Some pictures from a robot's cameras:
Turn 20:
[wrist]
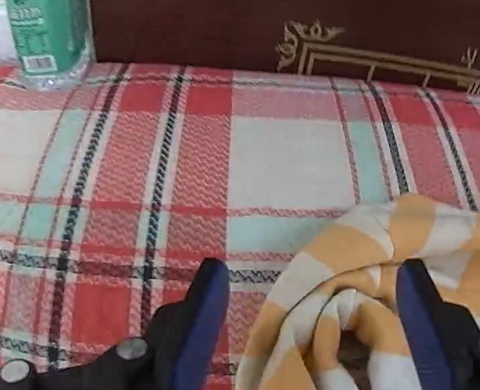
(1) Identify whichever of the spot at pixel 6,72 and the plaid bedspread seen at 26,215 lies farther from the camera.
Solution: My answer is the spot at pixel 6,72.
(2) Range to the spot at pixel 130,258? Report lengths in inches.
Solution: Estimated at 8.4 in.
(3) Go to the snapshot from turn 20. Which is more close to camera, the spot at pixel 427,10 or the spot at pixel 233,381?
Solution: The spot at pixel 233,381 is closest.
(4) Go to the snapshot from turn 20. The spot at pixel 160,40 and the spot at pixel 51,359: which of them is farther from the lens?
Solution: The spot at pixel 160,40 is deeper.
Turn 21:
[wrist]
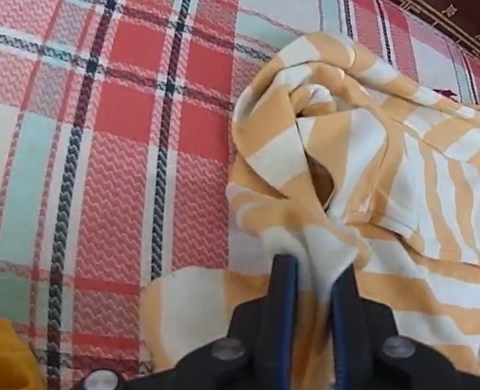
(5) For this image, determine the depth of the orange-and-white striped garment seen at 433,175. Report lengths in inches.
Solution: That's 12.4 in.
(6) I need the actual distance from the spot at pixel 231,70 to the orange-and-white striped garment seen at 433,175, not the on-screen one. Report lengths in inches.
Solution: Estimated: 7.4 in.
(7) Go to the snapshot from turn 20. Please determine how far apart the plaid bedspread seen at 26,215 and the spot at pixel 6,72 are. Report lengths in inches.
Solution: About 6.2 in.
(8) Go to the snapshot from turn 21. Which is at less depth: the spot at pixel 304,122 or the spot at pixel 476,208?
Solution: Pretty sure it's the spot at pixel 304,122.
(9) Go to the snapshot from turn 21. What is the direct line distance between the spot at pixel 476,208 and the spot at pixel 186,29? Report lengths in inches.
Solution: Roughly 11.6 in.
